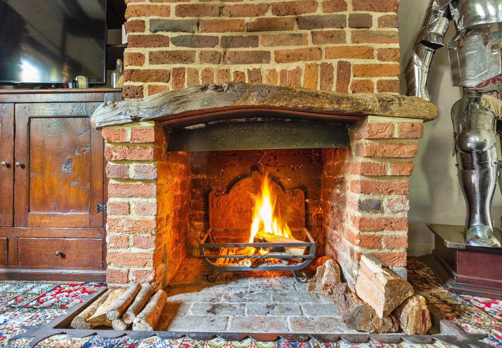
> Can u tell how long the weathered wooden mantel beam is
approximately 136.1 cm
